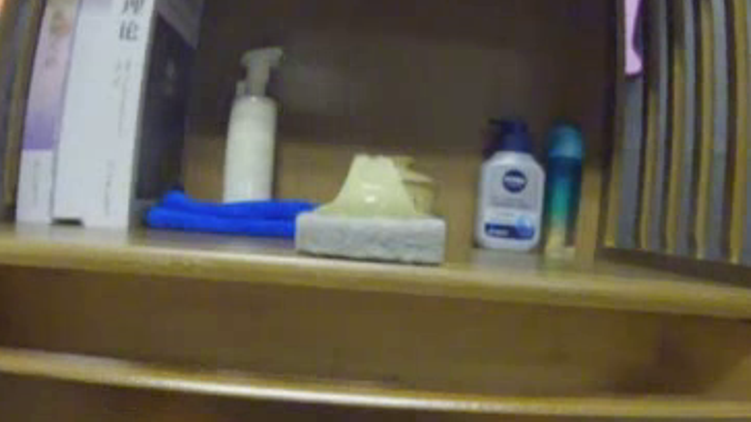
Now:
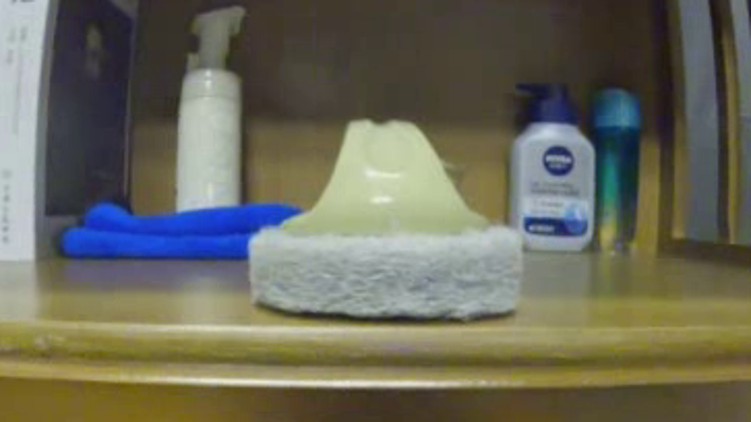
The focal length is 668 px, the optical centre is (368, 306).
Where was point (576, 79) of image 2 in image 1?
[536, 117]
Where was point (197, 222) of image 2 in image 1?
[245, 209]
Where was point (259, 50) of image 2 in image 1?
[292, 80]
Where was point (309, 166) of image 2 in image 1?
[325, 177]
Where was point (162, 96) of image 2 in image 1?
[215, 114]
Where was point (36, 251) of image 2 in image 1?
[128, 222]
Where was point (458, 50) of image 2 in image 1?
[445, 90]
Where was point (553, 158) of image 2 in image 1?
[510, 179]
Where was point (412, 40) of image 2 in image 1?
[410, 80]
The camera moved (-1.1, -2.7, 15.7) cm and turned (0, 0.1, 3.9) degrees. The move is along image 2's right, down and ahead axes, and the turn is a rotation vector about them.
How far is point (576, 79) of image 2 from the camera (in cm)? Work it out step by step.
Same point in image 1: (536, 117)
Lens distortion: too large to triangulate
Depth by eye ≈ 47.9 cm
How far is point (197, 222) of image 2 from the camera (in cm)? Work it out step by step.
Same point in image 1: (245, 209)
Lens distortion: too large to triangulate
Depth by eye ≈ 33.9 cm
